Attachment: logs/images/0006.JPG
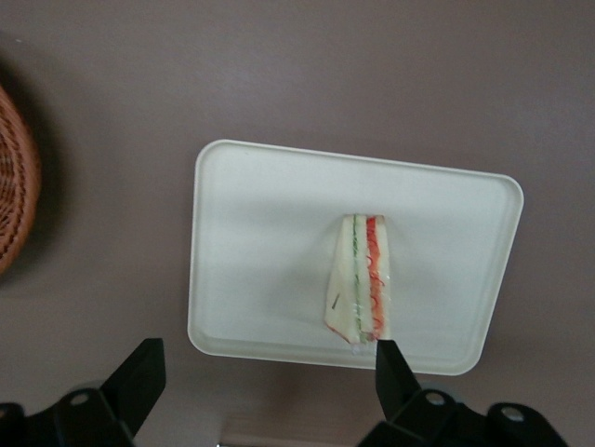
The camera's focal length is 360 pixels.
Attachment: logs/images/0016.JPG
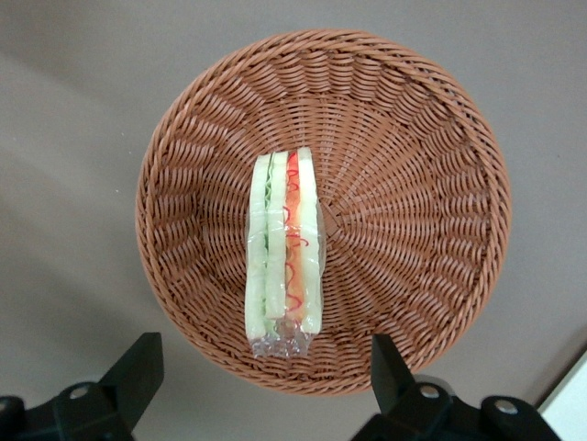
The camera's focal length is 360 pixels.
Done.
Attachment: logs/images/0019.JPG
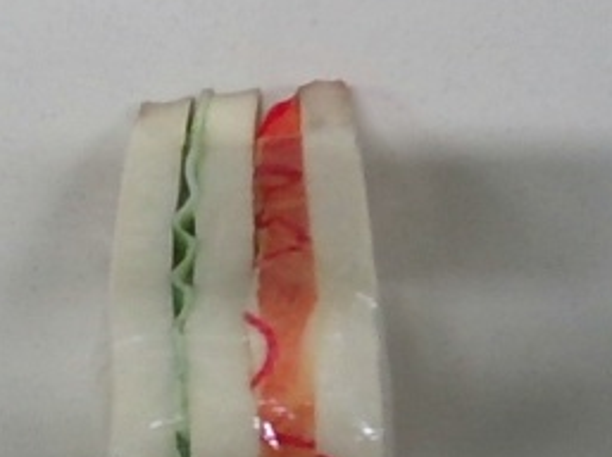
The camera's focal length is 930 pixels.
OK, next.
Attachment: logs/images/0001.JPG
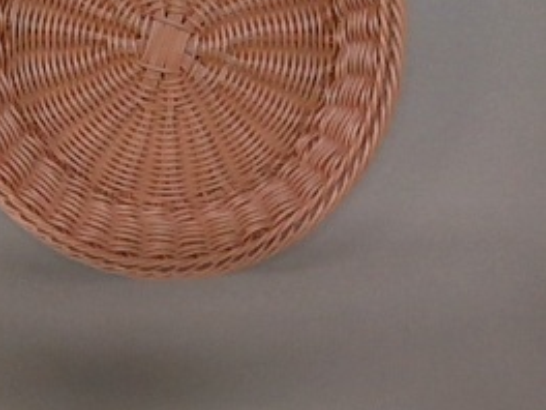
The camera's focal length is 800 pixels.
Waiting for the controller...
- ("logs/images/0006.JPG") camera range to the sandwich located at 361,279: 37.6 cm
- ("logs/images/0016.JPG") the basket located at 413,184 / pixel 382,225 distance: 4.4 cm
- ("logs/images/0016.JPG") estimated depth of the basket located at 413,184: 30.5 cm
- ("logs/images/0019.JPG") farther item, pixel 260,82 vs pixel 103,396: pixel 260,82
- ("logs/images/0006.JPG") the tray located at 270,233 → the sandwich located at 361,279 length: 12.0 cm
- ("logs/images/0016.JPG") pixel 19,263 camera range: 35.0 cm
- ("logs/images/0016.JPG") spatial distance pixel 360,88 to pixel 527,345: 29.6 cm
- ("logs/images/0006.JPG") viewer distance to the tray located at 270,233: 42.6 cm
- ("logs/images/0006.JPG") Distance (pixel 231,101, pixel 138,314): 28.1 cm
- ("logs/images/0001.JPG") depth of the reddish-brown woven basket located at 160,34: 54.0 cm
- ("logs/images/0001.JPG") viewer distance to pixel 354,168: 52.3 cm
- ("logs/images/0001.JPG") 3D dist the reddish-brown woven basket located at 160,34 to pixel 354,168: 15.4 cm
